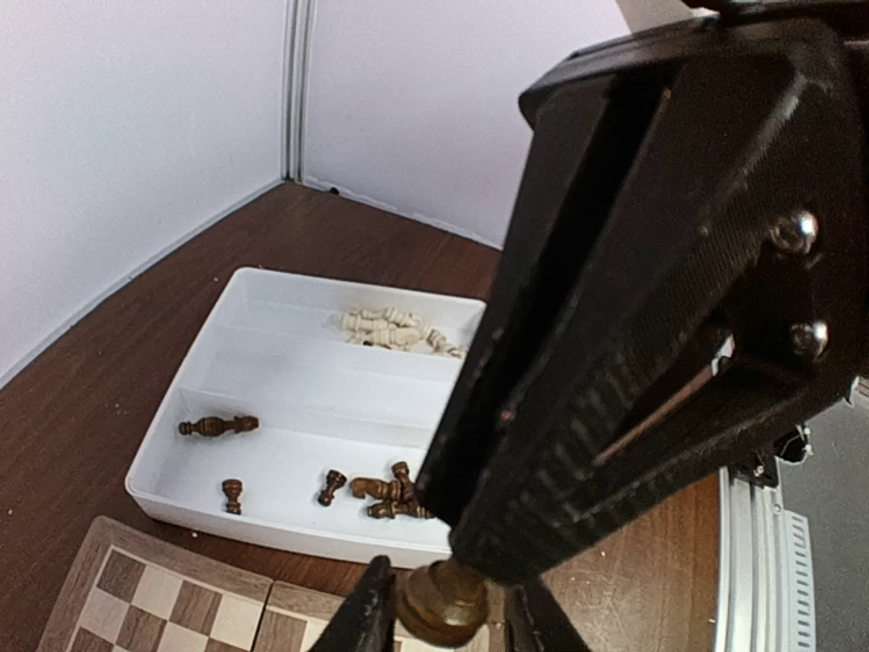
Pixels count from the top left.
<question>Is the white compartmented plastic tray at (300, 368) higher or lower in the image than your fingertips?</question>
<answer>Higher.</answer>
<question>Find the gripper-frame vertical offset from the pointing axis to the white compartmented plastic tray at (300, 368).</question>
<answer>Down: 4.2 in.</answer>
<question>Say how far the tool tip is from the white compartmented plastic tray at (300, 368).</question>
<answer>13.6 in.</answer>
